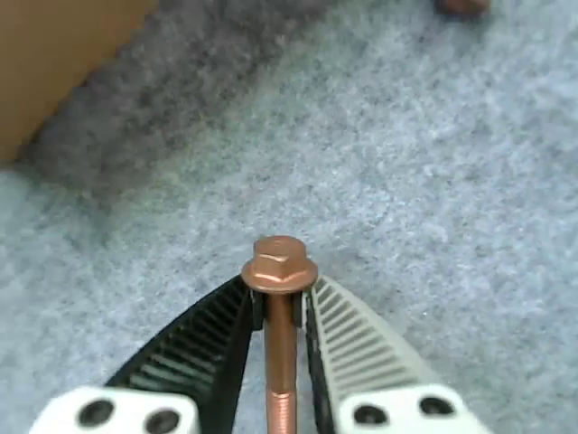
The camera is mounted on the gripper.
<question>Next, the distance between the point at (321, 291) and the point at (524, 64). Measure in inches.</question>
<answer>Roughly 3 inches.</answer>
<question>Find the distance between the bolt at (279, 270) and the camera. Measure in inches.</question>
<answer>It's about 4 inches away.</answer>
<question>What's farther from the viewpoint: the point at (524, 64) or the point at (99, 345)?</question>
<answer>The point at (99, 345) is the more distant one.</answer>
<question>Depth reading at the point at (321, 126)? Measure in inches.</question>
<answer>4 inches, roughly.</answer>
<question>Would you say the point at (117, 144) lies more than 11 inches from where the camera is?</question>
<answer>no</answer>
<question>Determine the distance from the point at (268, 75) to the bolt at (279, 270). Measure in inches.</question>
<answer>Around 2 inches.</answer>
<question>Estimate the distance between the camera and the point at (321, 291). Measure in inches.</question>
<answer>Maybe 4 inches.</answer>
